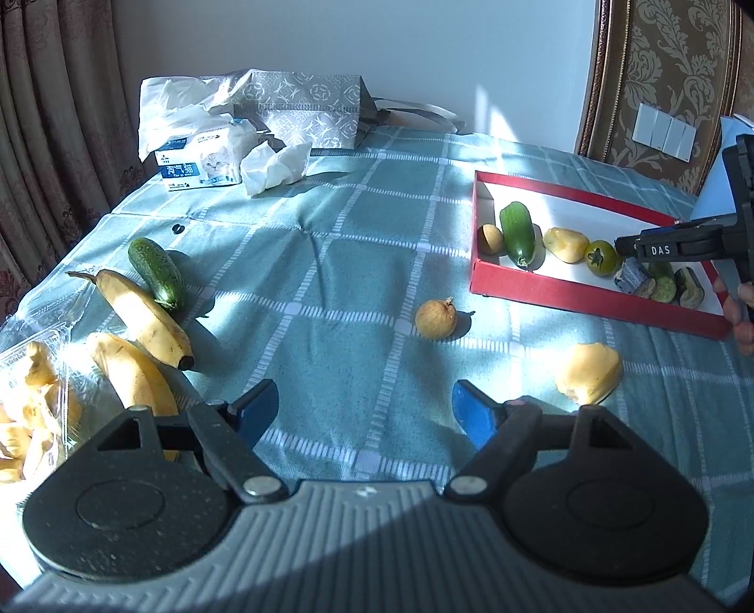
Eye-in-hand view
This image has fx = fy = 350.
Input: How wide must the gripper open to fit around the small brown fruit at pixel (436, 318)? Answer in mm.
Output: approximately 30 millimeters
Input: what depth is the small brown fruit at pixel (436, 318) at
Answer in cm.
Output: approximately 23.8 centimeters
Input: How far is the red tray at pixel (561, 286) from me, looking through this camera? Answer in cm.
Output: approximately 24.8 centimeters
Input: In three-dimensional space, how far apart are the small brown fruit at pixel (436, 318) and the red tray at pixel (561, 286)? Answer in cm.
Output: approximately 11.0 centimeters
